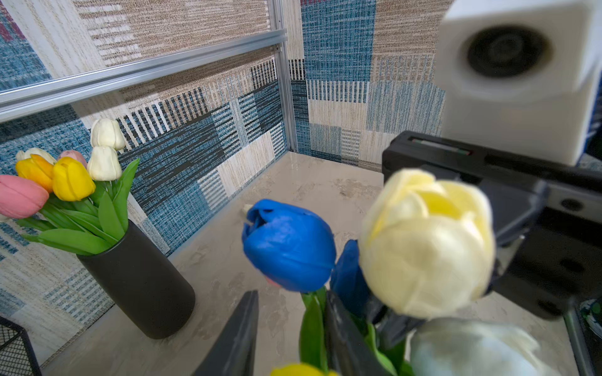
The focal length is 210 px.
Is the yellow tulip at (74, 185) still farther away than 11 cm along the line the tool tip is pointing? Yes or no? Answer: Yes
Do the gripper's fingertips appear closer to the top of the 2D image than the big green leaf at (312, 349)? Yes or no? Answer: Yes.
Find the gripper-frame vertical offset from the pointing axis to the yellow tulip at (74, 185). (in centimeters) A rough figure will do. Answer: The gripper should go 2 cm down.
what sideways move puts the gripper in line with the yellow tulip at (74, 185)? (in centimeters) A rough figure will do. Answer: Roughly 24 cm to the left.
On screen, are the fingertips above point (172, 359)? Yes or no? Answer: Yes.
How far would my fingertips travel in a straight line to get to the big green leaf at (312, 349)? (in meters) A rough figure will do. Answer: Close to 0.02 m.
